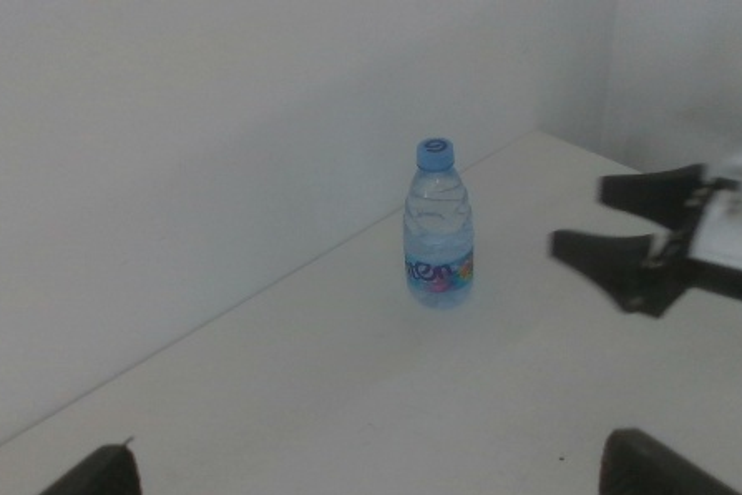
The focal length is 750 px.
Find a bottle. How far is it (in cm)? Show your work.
Position in the image: (437, 216)
Edges: (404, 223), (472, 223)
Apparent size = 472 - 404 = 68 px
Physical size: about 6.1 cm
Distance = focal length * physical size / apparent size = 750 * 6.1 / 68 = 67.3 cm
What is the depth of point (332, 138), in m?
0.74
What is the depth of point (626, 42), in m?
0.93
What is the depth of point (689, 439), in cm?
58.5
